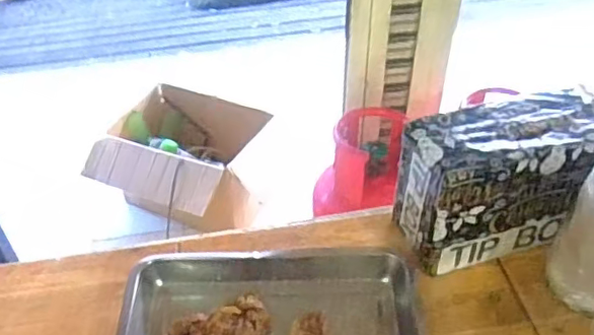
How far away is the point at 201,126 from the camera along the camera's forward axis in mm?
2023

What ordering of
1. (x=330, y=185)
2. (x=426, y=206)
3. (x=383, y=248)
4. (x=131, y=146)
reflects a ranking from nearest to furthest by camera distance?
1. (x=426, y=206)
2. (x=383, y=248)
3. (x=330, y=185)
4. (x=131, y=146)

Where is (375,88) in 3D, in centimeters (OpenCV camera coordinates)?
(19.3, -19.4, 148.1)

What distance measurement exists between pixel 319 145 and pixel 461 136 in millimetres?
1233

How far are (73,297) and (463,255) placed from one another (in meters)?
0.483

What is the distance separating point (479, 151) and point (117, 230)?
1.485 m

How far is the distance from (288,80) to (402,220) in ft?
4.397

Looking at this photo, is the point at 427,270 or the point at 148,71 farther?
the point at 148,71

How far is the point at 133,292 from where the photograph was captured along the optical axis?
0.678 metres

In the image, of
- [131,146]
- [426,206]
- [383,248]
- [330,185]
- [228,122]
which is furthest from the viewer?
[228,122]

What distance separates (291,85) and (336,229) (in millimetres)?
1253

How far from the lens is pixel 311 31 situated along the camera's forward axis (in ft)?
9.202

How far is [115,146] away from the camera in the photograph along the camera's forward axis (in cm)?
173.8

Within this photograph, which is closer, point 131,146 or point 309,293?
point 309,293

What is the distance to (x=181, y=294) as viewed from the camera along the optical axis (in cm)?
71.5

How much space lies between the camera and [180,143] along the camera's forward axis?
203.0 cm

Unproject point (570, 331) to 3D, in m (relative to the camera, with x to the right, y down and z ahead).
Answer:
(0.311, 0.187, 0.685)

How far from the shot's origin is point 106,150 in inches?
68.37

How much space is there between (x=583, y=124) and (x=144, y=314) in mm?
551

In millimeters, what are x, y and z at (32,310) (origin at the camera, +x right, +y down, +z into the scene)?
(-322, 174, 700)

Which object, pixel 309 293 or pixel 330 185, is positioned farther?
pixel 330 185

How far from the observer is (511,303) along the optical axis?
712mm

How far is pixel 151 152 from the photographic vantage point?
5.595 feet
